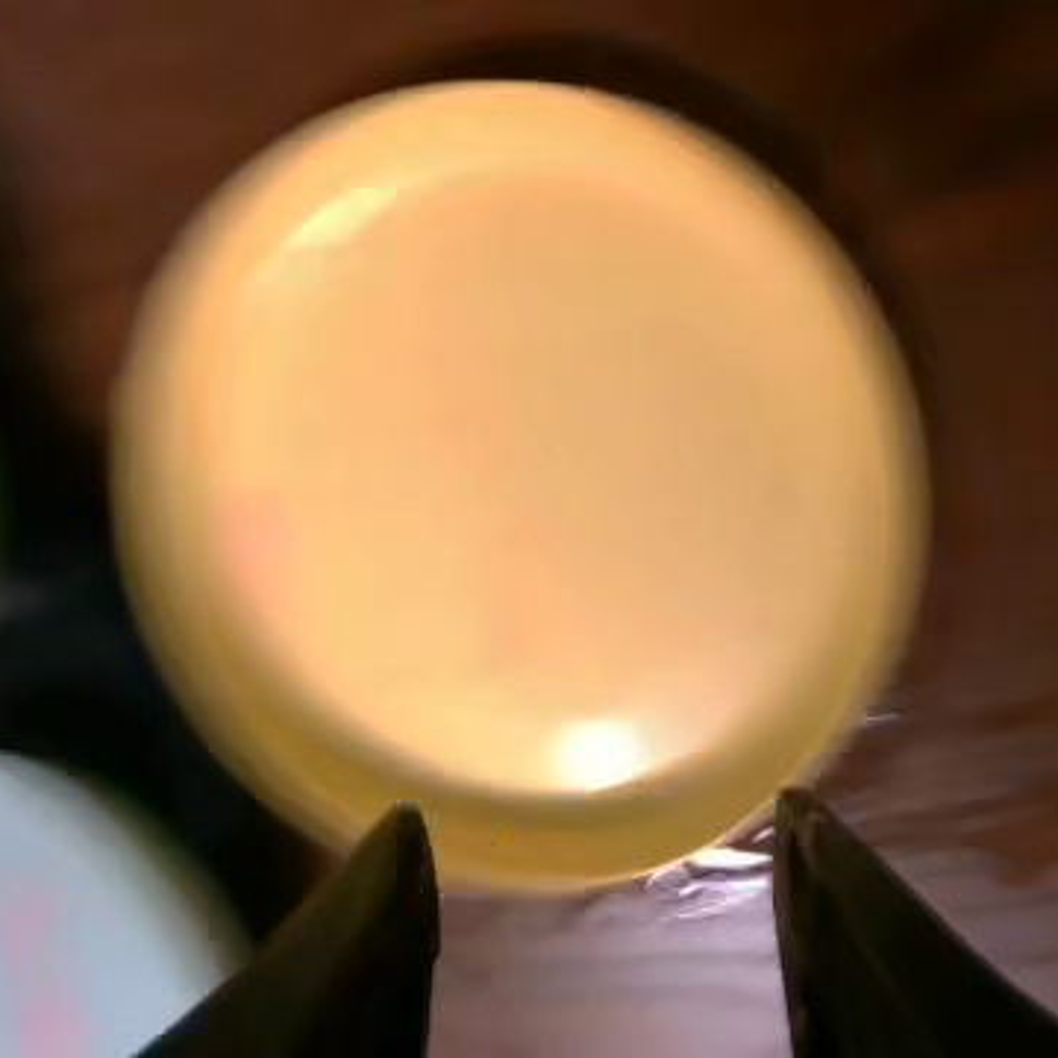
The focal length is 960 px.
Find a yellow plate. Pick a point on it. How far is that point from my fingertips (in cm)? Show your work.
Where the fingertips would meet: pixel (574, 875), depth: about 9.5 cm
Yellow plate: pixel (521, 454), depth: about 22.8 cm
Ahead = object depth - fingertip depth = 22.8 - 9.5 = 13.3 cm
Right of the fingertips: about -1.3 cm
Down from the fingertips: about -5.2 cm
Distance = sqrt(ahead^2 + right^2 + down^2) = sqrt(13.3^2 + (-1.3)^2 + (-5.2)^2) = 14.3 cm
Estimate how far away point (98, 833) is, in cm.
28.3
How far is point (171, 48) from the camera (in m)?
0.241
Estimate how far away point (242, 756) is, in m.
0.263
